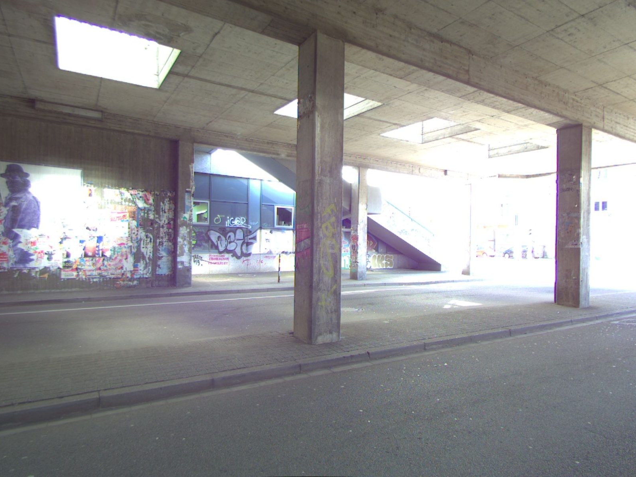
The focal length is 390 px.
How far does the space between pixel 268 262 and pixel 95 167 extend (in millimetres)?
8436

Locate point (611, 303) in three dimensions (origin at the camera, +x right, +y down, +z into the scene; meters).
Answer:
(6.81, 1.46, 9.16)

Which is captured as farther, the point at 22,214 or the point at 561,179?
the point at 22,214

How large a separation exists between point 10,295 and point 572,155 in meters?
13.7

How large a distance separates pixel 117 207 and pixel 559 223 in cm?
1180

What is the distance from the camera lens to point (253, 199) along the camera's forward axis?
57.4ft

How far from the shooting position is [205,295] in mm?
10639

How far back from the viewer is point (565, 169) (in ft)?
30.3

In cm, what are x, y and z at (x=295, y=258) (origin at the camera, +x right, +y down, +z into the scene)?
(-32, 27, 548)

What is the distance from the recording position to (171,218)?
12272 millimetres

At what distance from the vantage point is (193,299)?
382 inches

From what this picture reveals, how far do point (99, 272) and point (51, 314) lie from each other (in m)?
3.93

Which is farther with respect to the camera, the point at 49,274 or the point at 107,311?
the point at 49,274

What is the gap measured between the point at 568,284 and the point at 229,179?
12806 mm

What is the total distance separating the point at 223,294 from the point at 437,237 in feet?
53.6

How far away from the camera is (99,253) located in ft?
36.8

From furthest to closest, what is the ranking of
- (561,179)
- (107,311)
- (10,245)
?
(10,245), (561,179), (107,311)

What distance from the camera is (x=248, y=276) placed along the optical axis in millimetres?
14950

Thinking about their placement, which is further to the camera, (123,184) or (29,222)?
(123,184)

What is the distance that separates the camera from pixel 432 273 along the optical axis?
1803 centimetres

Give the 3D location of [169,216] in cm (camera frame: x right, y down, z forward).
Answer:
(-468, -66, 1221)

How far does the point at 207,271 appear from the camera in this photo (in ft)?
52.9

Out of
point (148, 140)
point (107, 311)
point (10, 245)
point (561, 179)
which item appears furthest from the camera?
point (148, 140)
